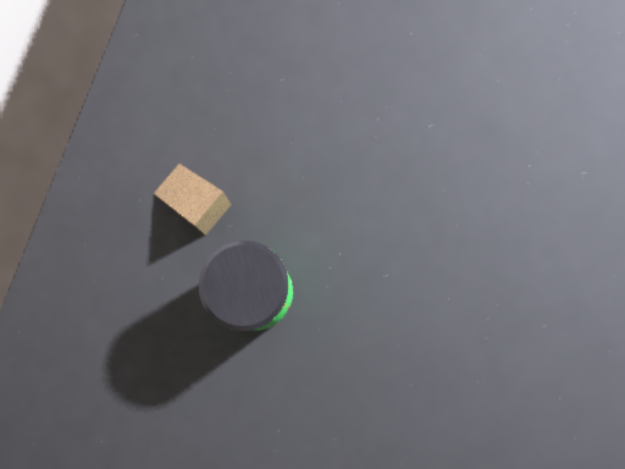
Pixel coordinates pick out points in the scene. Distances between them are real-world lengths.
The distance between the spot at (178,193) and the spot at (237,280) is 6 inches.
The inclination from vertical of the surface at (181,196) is 50°.
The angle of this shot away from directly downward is 9°.
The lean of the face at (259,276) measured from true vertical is 90°.
